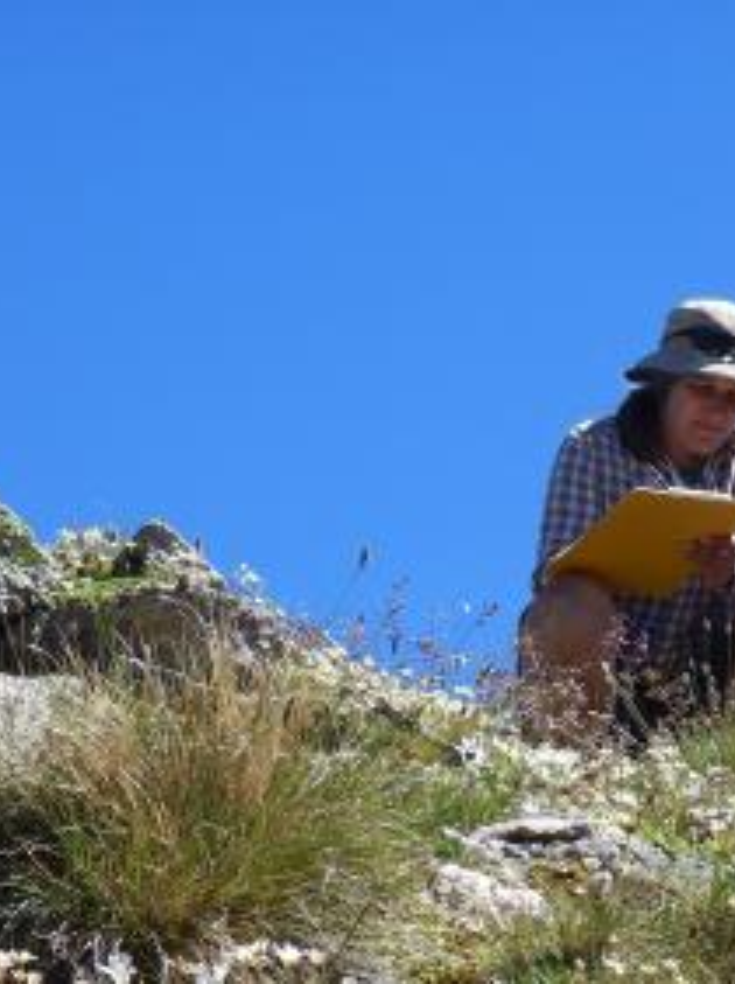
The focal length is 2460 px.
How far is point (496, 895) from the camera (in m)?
5.617
